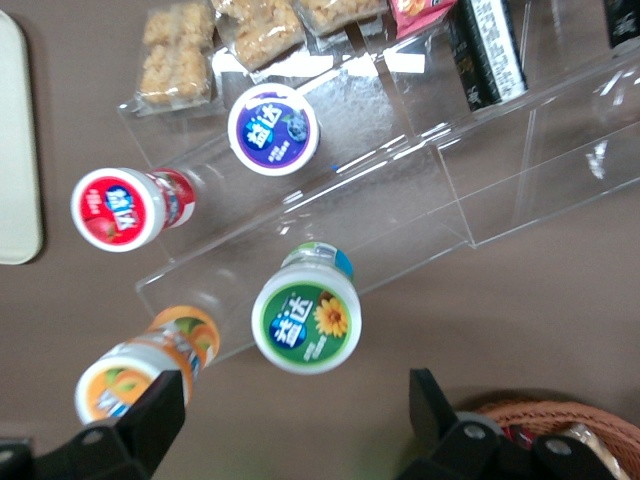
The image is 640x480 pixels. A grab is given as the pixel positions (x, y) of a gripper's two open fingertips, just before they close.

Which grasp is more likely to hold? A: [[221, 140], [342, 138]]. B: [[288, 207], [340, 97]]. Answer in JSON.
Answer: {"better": "A", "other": "blocked"}

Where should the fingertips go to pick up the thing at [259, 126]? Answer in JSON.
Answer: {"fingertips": [[258, 184], [304, 80]]}

